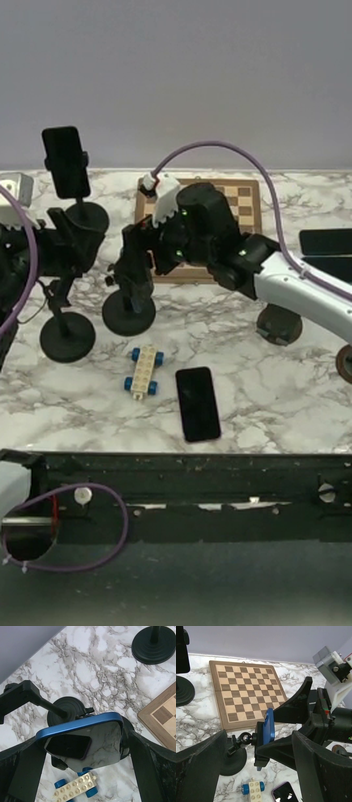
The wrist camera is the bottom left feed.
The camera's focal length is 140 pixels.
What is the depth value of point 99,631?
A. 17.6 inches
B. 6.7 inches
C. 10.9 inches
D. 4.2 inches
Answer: A
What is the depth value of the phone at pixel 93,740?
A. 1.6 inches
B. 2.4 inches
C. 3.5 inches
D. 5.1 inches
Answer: D
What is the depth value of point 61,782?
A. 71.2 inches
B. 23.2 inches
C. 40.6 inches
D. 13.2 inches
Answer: D
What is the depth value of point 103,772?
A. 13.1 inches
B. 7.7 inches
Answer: A
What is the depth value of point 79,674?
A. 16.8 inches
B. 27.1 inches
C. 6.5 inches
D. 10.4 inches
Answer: A
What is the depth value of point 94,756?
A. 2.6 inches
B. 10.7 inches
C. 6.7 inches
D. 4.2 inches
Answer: C
